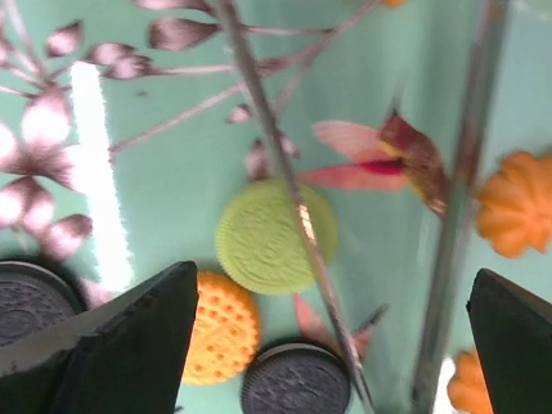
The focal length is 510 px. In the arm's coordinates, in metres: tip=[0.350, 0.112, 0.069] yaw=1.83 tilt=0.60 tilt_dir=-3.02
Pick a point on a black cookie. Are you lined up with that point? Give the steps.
Black cookie: pixel (294, 388)
Where the gripper would land if lowered straight down: (319, 237)
Gap right in the picture ≈ -0.012 m
Gap up in the picture ≈ -0.063 m
Picture right, in the arm's axes = (cos(yaw), sin(yaw)) = (cos(1.83), sin(1.83)) = (-0.256, 0.967)
Picture up, in the arm's axes = (-sin(yaw), cos(yaw)) = (-0.967, -0.256)
Move = gap right × picture right + gap up × picture up = -0.012 × (-0.256, 0.967) + (-0.063) × (-0.967, -0.256) = (0.064, 0.005) m
Target = tip + move = (0.350, 0.112) + (0.064, 0.005) = (0.414, 0.117) m
Length of the move = √(0.064² + 0.005²) = 0.064 m
Lined up (within 0.02 m)? 0.064 ≥ 0.02, so no
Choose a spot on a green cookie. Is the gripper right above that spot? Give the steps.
Green cookie: pixel (259, 237)
Where the gripper would land if lowered straight down: (319, 237)
Gap right in the picture ≈ -0.022 m
Gap up in the picture ≈ 0.002 m
Picture right, in the arm's axes = (cos(yaw), sin(yaw)) = (cos(1.83), sin(1.83)) = (-0.256, 0.967)
Picture up, in the arm's axes = (-sin(yaw), cos(yaw)) = (-0.967, -0.256)
Move = gap right × picture right + gap up × picture up = -0.022 × (-0.256, 0.967) + 0.002 × (-0.967, -0.256) = (0.004, -0.022) m
Target = tip + move = (0.350, 0.112) + (0.004, -0.022) = (0.354, 0.090) m
Length of the move = √(0.004² + (-0.022)²) = 0.022 m
Lined up (within 0.02 m)? 0.022 ≥ 0.02, so no
